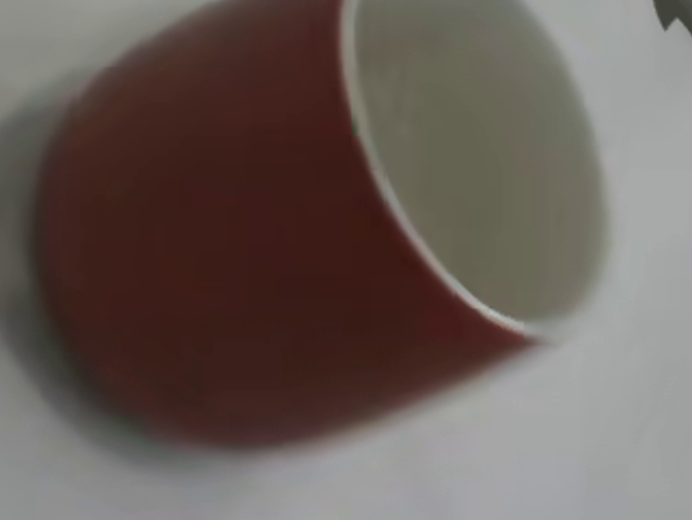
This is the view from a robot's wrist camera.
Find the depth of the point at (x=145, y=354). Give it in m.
0.249 m.
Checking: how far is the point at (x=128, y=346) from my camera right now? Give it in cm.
25.1 cm.
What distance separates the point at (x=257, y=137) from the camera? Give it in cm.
21.9 cm.
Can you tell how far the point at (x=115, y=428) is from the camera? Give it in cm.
26.9 cm.
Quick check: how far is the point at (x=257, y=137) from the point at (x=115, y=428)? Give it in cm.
8.0 cm.
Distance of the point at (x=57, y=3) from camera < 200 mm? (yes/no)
No.
